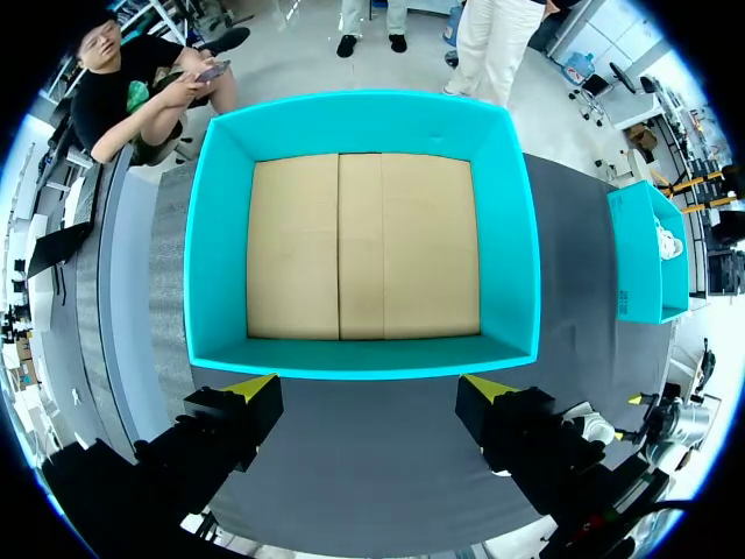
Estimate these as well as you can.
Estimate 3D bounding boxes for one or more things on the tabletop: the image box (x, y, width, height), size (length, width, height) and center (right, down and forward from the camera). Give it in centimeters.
1. large turquoise bin: [184, 91, 356, 289]; [37.9, 30.5, 14.0]; [-1.6, -6.1, 28.2] cm

